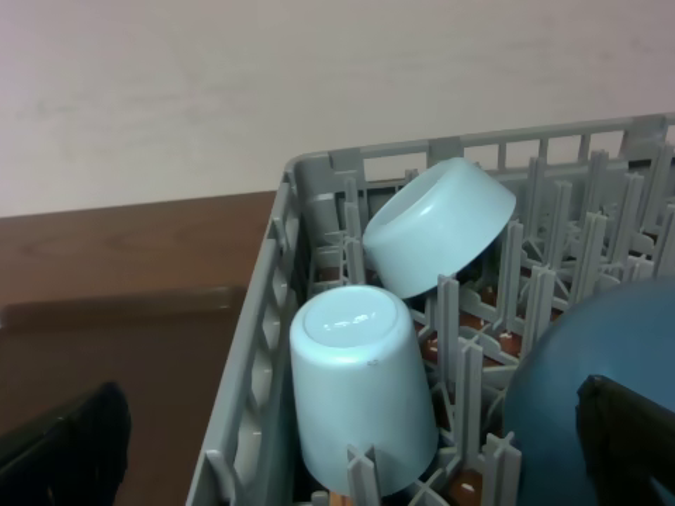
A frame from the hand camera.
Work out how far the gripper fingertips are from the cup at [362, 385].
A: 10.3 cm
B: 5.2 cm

A

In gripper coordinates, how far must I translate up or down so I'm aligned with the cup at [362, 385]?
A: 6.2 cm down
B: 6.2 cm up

A

